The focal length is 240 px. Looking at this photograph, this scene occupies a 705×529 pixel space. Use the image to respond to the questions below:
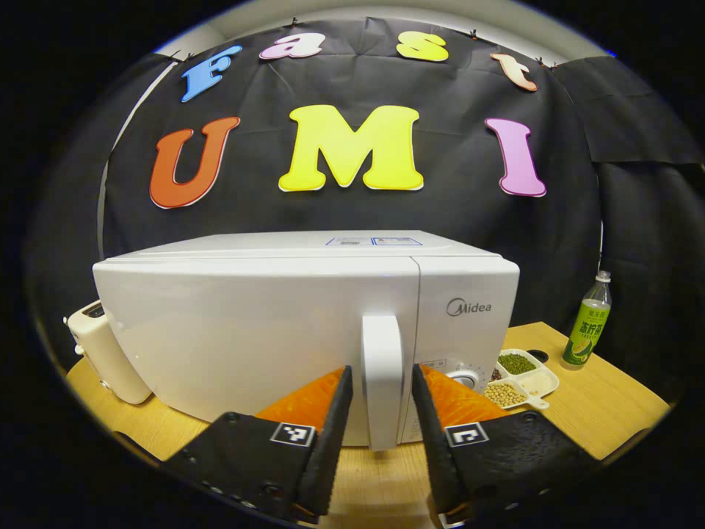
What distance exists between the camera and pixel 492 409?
70 millimetres

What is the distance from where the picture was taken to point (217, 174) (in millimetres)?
466

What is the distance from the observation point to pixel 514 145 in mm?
448

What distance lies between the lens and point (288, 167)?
0.481 m

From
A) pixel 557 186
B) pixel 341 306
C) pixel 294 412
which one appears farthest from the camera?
pixel 557 186

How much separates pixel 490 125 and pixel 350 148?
1.289 feet

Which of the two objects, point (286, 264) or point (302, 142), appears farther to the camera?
point (302, 142)

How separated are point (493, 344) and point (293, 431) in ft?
0.443

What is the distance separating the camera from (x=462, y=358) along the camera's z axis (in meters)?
0.130

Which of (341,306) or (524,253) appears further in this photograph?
(524,253)

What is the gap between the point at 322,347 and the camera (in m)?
0.131

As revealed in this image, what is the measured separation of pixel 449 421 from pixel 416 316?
68 mm

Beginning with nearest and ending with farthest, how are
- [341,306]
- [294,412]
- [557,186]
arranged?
[294,412] → [341,306] → [557,186]

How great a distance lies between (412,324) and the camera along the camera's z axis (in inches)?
4.96

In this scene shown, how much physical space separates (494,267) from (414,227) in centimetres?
39.6

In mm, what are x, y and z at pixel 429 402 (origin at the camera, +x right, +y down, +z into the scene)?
(33, 73, 87)

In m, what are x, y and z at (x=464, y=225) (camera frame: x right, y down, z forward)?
(0.255, -0.103, 0.490)

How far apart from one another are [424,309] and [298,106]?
2.008 ft

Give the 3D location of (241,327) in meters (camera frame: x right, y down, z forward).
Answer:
(-0.070, 0.043, 0.129)

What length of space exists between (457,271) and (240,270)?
0.122m

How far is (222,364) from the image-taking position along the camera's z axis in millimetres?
137

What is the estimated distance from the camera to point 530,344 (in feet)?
1.120

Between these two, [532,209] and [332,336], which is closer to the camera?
[332,336]
